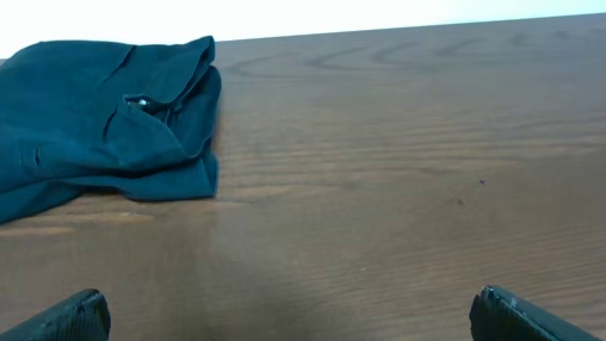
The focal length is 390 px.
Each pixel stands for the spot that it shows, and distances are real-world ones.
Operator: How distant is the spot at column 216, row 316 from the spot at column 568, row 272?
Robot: 25.1 cm.
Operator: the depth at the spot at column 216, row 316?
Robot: 24.8 cm.
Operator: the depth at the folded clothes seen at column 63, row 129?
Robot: 31.4 cm.
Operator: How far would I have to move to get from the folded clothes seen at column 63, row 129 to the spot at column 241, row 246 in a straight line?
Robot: 17.9 cm.
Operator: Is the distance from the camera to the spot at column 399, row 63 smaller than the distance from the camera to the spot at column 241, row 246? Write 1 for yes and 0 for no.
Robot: 0
